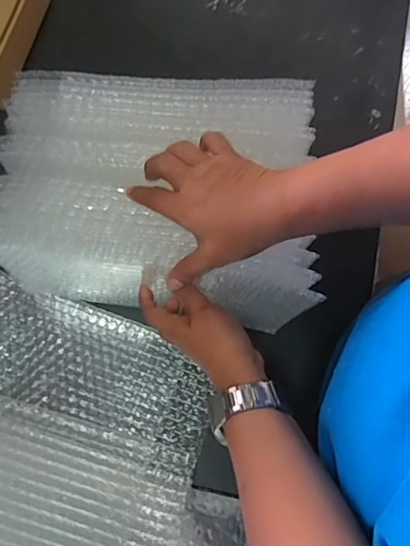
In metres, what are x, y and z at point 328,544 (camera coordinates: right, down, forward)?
(0.073, 0.163, 0.314)

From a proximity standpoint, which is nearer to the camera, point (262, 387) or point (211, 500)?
point (262, 387)

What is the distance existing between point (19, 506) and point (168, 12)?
2.230 feet

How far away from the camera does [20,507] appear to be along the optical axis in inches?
19.31

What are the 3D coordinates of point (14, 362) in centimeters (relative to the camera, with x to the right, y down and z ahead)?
(-22.5, 10.3, 56.0)

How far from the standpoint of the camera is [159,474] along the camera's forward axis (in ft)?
1.724

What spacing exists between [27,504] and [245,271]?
0.324m

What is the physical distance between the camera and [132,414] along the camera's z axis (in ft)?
1.816

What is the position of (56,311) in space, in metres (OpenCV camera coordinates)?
(-0.182, 0.045, 0.580)

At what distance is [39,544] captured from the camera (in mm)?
479

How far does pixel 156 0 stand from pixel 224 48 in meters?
0.131

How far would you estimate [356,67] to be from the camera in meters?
0.686

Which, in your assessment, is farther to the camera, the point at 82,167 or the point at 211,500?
the point at 211,500

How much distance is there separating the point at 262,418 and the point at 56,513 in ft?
0.858

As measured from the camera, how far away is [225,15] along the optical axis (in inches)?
27.78

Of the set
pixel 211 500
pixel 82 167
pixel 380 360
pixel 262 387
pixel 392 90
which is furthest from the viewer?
pixel 392 90

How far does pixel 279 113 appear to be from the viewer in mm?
468

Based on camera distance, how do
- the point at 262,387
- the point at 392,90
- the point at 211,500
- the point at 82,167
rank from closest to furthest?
the point at 262,387 → the point at 82,167 → the point at 211,500 → the point at 392,90

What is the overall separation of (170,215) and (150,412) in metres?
0.266

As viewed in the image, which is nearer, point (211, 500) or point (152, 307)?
point (152, 307)

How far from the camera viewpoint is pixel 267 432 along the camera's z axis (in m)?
0.365

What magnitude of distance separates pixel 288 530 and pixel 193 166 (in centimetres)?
26.4

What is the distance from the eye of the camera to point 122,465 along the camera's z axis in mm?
525
